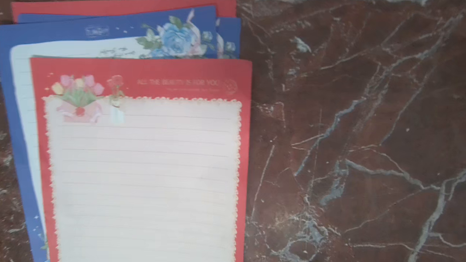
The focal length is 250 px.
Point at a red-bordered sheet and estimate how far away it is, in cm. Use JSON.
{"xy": [144, 126], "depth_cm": 19.3}
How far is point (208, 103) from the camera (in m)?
0.183
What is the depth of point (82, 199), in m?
0.207
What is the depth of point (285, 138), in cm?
18.9
